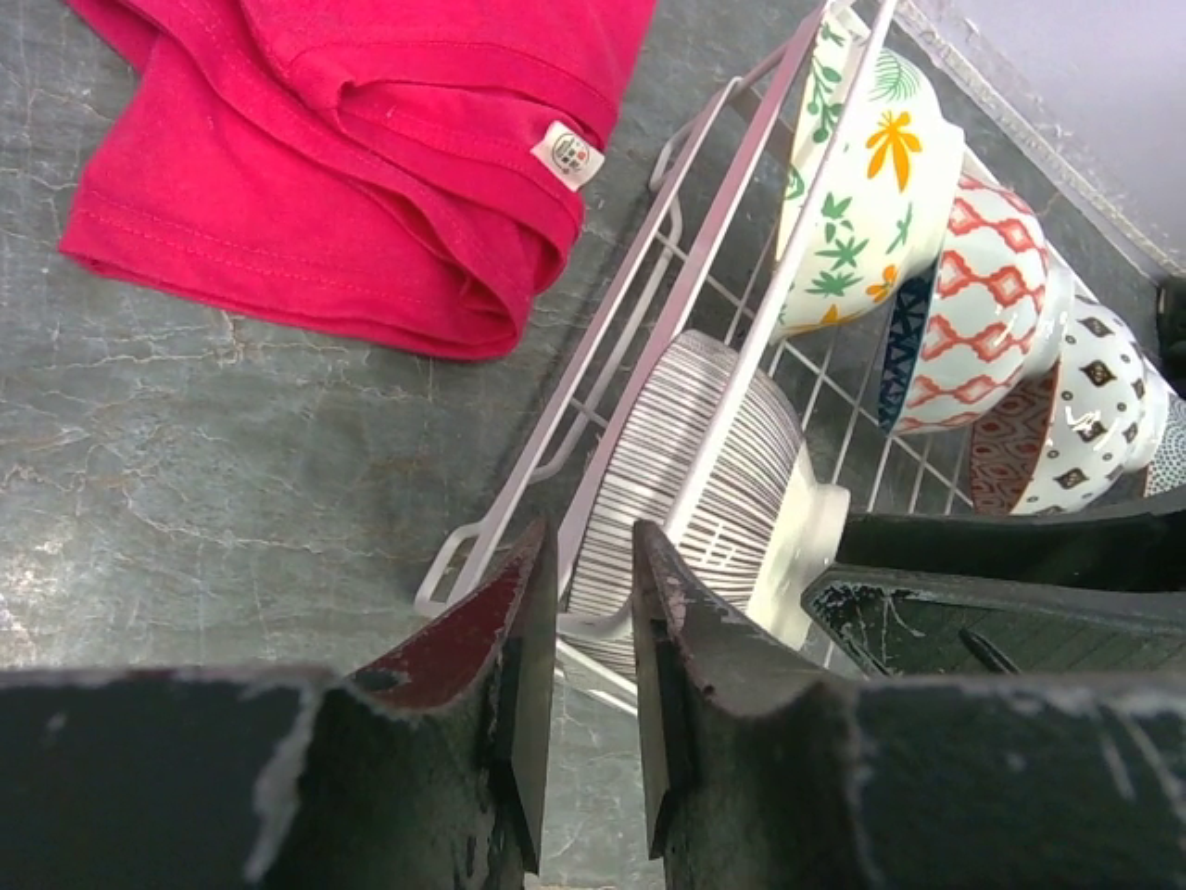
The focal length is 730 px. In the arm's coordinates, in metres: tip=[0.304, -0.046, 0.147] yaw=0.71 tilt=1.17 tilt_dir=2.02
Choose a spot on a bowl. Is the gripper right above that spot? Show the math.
Bowl: pixel (764, 533)
Spot straight below the gripper: (404, 567)
Offset right in the image ~ 0.054 m
Offset up in the image ~ 0.004 m
Image right, in the arm's axes = (cos(yaw), sin(yaw)) = (cos(0.71), sin(0.71)) = (0.758, 0.652)
Image up, in the arm's axes = (-sin(yaw), cos(yaw)) = (-0.652, 0.758)
Move = offset right * image right + offset up * image up = 0.054 * (0.758, 0.652) + 0.004 * (-0.652, 0.758) = (0.038, 0.038) m
New position = tip + move = (0.304, -0.046) + (0.038, 0.038) = (0.342, -0.008) m
Distance to move = sqrt(0.038**2 + 0.038**2) = 0.054 m
Lined up (within 0.02 m)? 0.054 >= 0.02, so no
